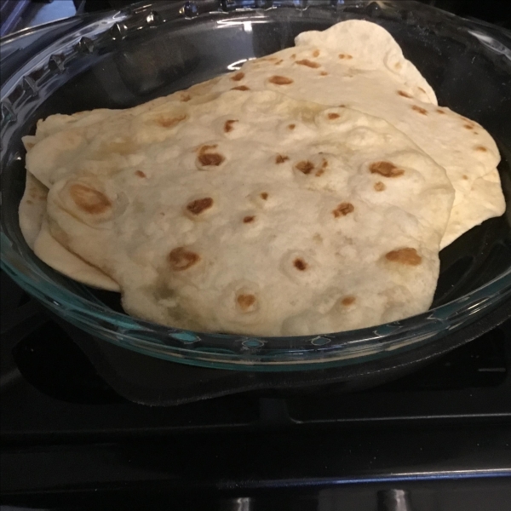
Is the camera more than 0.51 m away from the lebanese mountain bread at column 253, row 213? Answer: nope
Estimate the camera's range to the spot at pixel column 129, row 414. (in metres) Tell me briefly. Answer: Estimated at 0.316 m.
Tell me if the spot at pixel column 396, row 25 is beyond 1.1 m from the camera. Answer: nope
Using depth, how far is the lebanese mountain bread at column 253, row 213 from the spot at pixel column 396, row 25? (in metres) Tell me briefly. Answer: They're about 0.178 m apart.
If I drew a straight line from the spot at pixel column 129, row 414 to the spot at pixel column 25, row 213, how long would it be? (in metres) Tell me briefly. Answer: Best guess: 0.104 m.
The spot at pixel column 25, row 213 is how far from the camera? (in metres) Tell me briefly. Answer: The spot at pixel column 25, row 213 sits about 0.344 m away.
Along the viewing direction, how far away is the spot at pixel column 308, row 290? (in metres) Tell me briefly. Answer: About 0.316 m from the camera.
